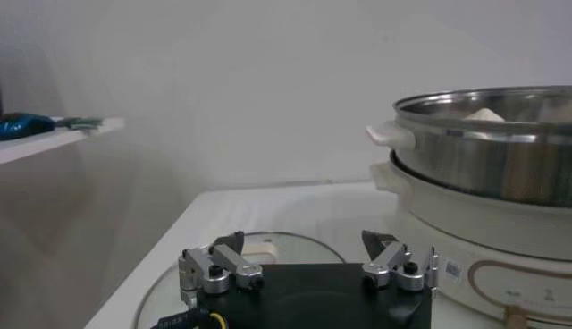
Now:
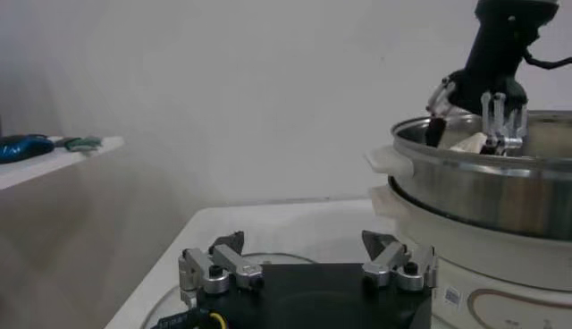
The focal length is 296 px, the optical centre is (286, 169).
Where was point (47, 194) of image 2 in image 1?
[51, 177]
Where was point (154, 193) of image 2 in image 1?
[156, 176]
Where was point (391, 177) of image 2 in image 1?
[392, 152]
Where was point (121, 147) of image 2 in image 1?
[123, 130]
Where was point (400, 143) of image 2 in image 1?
[402, 116]
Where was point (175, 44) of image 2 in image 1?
[175, 24]
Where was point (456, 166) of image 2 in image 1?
[459, 135]
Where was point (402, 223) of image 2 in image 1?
[403, 197]
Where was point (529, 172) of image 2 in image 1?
[534, 137]
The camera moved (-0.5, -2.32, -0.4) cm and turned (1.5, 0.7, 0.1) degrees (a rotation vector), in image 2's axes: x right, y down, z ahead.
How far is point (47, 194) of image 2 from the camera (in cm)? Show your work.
Same point in image 1: (51, 177)
Lens distortion: small
Without the rotation = (51, 177) rotated by (-1.5, -0.7, -0.1) degrees = (45, 185)
Disparity in y = 185 - 194 = -9 px, too small to triangulate
Depth by eye ≈ 78.9 cm
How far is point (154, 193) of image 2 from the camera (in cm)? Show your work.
Same point in image 1: (156, 176)
Lens distortion: small
Without the rotation = (156, 176) rotated by (-1.5, -0.7, -0.1) degrees = (152, 184)
Disparity in y = 184 - 193 = -9 px, too small to triangulate
Depth by eye ≈ 77.1 cm
